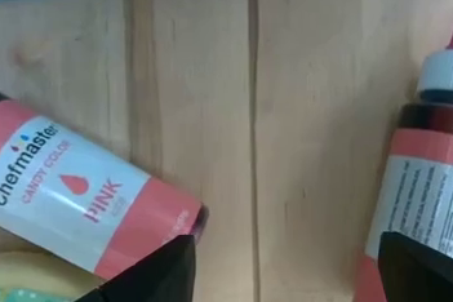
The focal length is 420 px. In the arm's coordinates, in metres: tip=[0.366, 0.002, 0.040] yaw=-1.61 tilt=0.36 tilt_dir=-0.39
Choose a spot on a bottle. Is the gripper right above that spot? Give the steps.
Bottle: at (3, 161)
Spot straight below the gripper: (270, 233)
Offset right in the image ≈ -0.076 m
Offset up in the image ≈ 0.025 m
Image right, in the arm's axes = (cos(yaw), sin(yaw)) = (cos(-1.61), sin(-1.61)) = (-0.039, -0.999)
Image up, in the arm's axes = (-sin(yaw), cos(yaw)) = (0.999, -0.039)
Move = offset right × image right + offset up × image up = -0.076 × (-0.039, -0.999) + 0.025 × (0.999, -0.039) = (0.028, 0.075) m
Goal = tip + move = (0.366, 0.002) + (0.028, 0.075) = (0.394, 0.077) m
Length of the move = √(0.028² + 0.075²) = 0.080 m
Lined up (within 0.02 m)? 0.080 ≥ 0.02, so no
